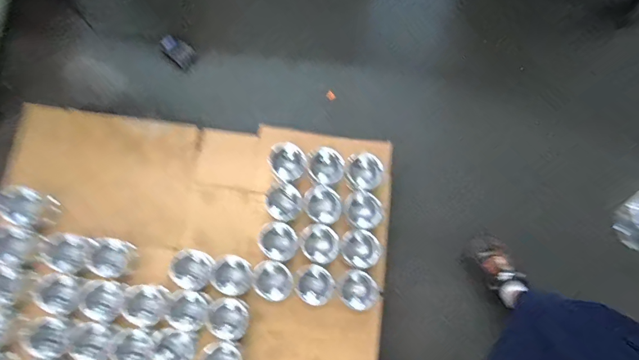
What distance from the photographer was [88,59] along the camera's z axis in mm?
1413

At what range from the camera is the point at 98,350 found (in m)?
1.021

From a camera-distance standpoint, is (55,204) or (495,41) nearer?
(55,204)

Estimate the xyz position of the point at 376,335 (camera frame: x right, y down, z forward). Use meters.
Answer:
(0.147, 0.401, 1.081)

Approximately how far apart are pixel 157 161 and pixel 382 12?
109.2cm

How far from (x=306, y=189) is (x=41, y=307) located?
711mm

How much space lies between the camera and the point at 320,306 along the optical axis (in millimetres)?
1094

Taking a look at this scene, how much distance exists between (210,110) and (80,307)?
69.5 cm

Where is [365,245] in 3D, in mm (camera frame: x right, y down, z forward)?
(123, 173, 1109)

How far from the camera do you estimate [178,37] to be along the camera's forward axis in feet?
4.642

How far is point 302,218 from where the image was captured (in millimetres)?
1093

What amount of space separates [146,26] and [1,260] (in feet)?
2.757

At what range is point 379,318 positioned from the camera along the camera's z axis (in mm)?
1083

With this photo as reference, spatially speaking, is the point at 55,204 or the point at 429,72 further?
the point at 429,72

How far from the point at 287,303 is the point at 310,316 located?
0.071m

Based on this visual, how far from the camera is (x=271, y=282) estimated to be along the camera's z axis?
1100 millimetres

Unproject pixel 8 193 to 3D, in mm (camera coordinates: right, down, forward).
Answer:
(-808, 34, 1088)

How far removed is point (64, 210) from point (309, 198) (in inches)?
26.48

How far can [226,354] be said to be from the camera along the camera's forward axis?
1.011 m

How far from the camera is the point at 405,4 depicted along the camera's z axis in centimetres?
168.5

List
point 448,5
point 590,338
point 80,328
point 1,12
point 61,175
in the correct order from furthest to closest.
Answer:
point 448,5 → point 1,12 → point 61,175 → point 80,328 → point 590,338

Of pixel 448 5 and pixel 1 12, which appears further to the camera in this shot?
pixel 448 5

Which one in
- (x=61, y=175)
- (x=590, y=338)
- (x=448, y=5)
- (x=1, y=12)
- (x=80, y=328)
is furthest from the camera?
(x=448, y=5)
